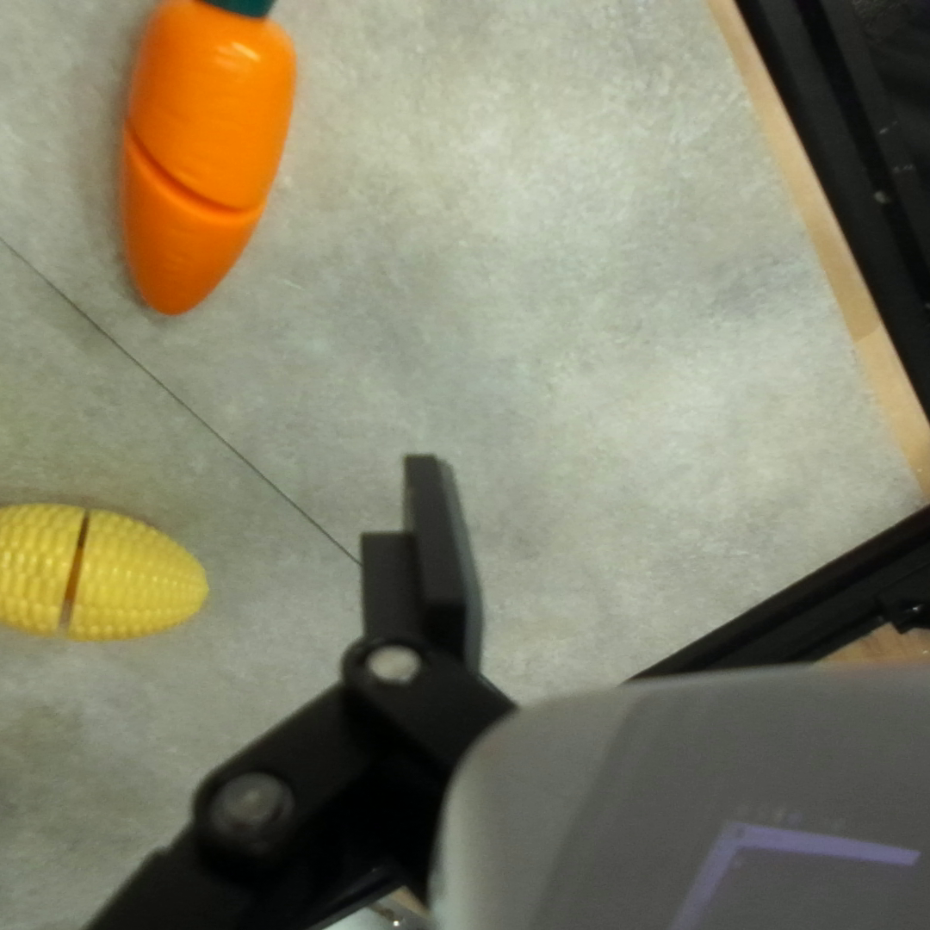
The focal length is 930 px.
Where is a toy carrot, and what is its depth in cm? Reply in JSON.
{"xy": [209, 104], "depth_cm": 18.6}
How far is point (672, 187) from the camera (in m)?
0.24
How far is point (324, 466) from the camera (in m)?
0.28
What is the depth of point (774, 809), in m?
0.07
